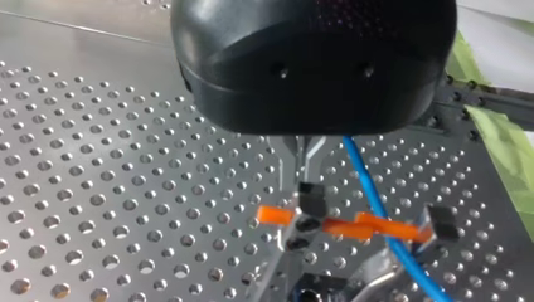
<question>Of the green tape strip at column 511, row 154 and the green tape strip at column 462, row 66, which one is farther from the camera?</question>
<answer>the green tape strip at column 462, row 66</answer>
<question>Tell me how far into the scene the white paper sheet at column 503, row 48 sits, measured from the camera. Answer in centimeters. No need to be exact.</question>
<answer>53 cm</answer>
